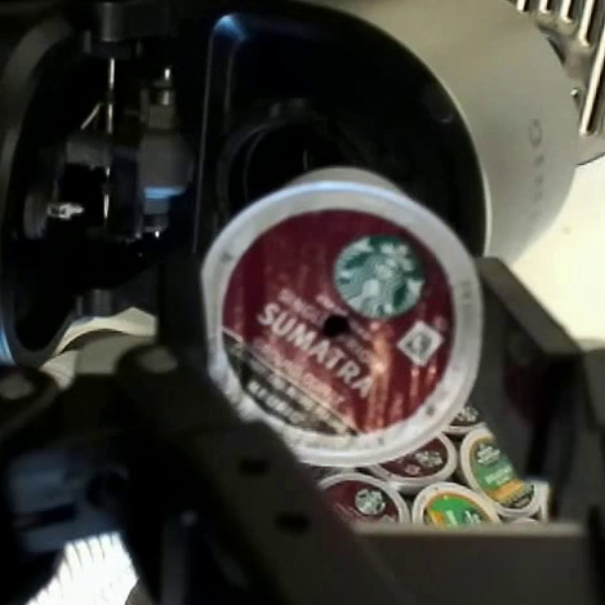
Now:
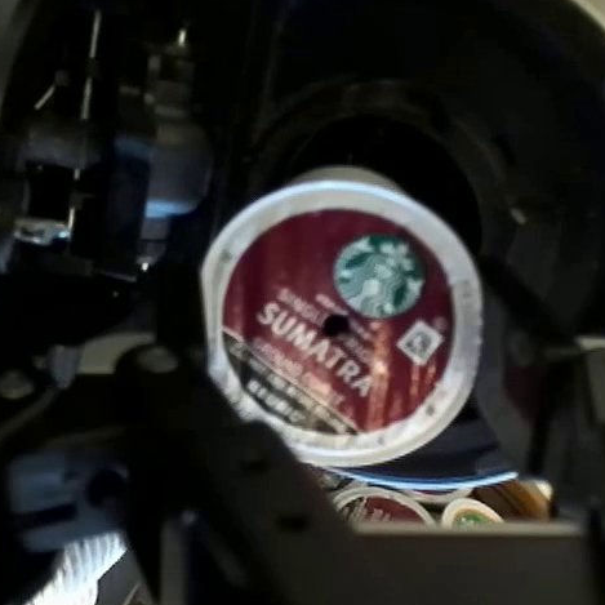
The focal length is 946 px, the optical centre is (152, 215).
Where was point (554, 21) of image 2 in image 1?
[390, 56]
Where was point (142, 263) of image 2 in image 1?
[152, 231]
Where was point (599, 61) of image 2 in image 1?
[418, 81]
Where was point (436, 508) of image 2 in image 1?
[459, 437]
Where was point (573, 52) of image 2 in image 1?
[403, 76]
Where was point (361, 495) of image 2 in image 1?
hidden
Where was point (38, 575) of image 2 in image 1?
on the gripper
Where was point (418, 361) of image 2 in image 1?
moved
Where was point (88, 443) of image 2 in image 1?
on the gripper
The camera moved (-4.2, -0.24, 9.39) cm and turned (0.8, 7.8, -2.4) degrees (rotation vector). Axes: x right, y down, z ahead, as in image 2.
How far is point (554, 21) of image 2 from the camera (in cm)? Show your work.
Match in image 1: (390, 56)
Lens distortion: small
Corrected for the turn = (390, 56) rotated by (-0.8, -7.8, 2.4) degrees = (262, 80)
Parallax in x = 262 - 554 = -292 px
Pixels from centre = 262 - 152 = 110 px
Depth = (focal length * move right - pixels from centre * move ahead) / parallax = (946 * (-4.2) - 110 * 9.39) / (-292) = (-3973.2 - 1032.9) / (-292) = -5006.1 / (-292) = 17.1 cm
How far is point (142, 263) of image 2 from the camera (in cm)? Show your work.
Match in image 1: (152, 231)
Lens distortion: small
Corrected for the turn = (152, 231) rotated by (-0.8, -7.8, 2.4) degrees = (21, 242)
Parallax in x = 21 - 142 = -121 px
Pixels from centre = 21 - 152 = -131 px
Depth = (focal length * move right - pixels from centre * move ahead) / parallax = (946 * (-4.2) - (-131) * 9.39) / (-121) = (-3973.2 - (-1230.09)) / (-121) = -2743.11 / (-121) = 22.7 cm
